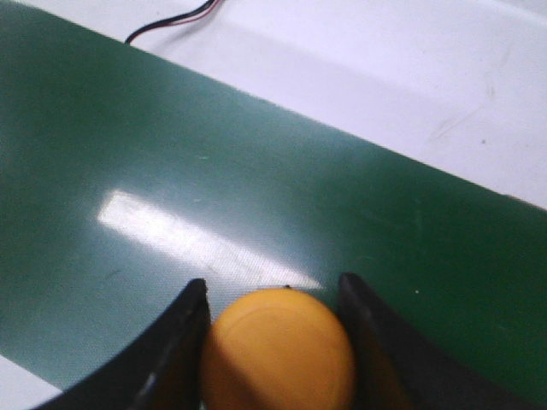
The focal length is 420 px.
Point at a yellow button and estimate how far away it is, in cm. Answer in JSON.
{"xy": [278, 354], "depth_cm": 9.1}
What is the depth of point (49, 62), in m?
0.197
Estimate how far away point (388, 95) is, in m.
0.259
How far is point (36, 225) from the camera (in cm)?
17.8
